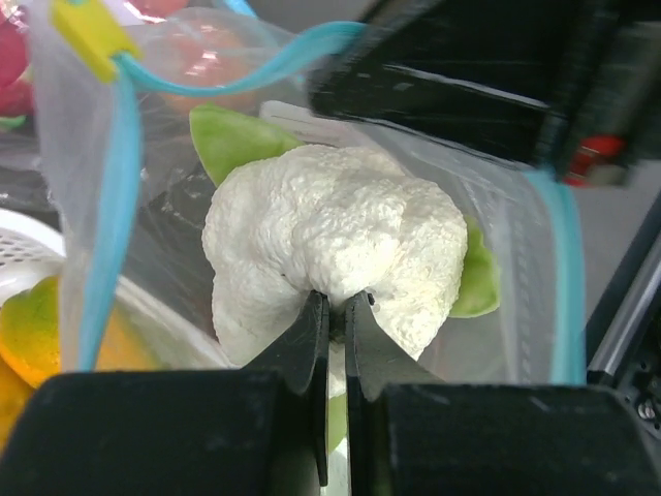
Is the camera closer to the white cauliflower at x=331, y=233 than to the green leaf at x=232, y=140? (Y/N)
Y.

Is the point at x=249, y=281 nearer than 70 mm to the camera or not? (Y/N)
N.

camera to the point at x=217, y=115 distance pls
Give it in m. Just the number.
0.162

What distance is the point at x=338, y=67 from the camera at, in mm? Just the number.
121

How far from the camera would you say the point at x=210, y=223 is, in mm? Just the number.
162

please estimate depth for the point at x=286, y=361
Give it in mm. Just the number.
85

